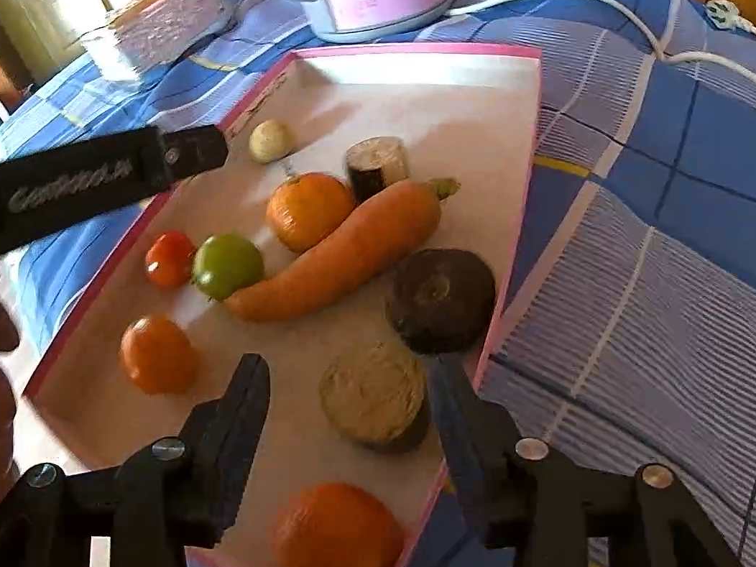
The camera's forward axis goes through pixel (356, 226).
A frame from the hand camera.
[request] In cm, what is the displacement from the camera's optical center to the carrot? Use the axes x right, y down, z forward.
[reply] (-0.2, 0.2, 18.1)
